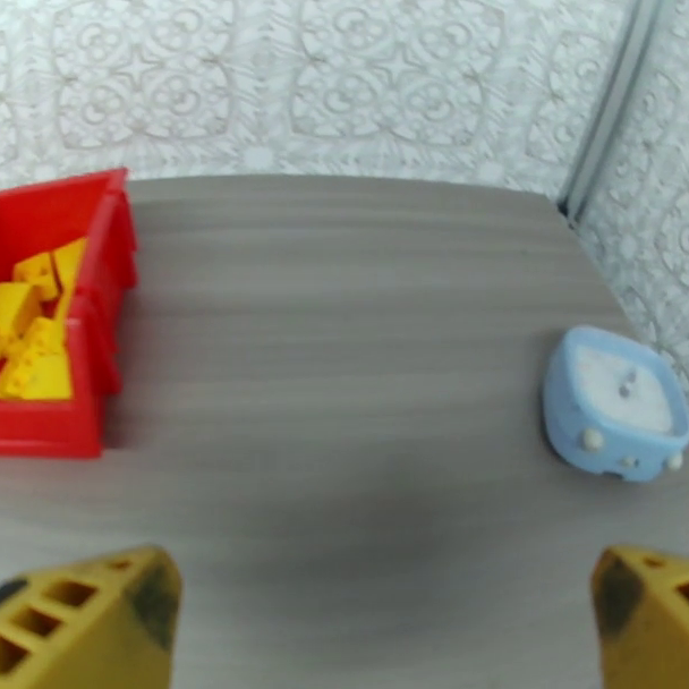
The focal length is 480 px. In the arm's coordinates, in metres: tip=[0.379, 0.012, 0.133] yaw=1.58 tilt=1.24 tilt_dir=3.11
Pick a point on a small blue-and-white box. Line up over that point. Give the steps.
Small blue-and-white box: pixel (617, 402)
Spot straight below the gripper: (361, 647)
Error right in the image ~ 0.135 m
Error up in the image ~ 0.118 m
Image right, in the arm's axes = (cos(yaw), sin(yaw)) = (cos(1.58), sin(1.58)) = (-0.009, 1.000)
Image up, in the arm's axes = (-sin(yaw), cos(yaw)) = (-1.000, -0.009)
Move = error right * image right + error up * image up = 0.135 * (-0.009, 1.000) + 0.118 * (-1.000, -0.009) = (-0.119, 0.134) m
Target = tip + move = (0.379, 0.012) + (-0.119, 0.134) = (0.260, 0.146) m
Length of the move = sqrt((-0.119)**2 + 0.134**2) = 0.179 m
Lined up before moving (within 0.02 m)? 0.179 >= 0.02, so no
